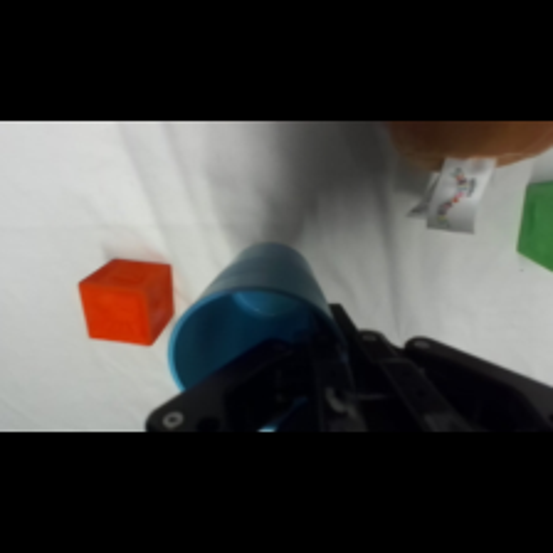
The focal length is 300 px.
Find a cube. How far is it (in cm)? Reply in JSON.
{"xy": [127, 299], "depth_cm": 24.1}
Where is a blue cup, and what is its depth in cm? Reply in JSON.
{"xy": [253, 319], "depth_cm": 19.6}
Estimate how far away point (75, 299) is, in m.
0.30
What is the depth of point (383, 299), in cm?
27.4
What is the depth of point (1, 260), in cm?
29.2
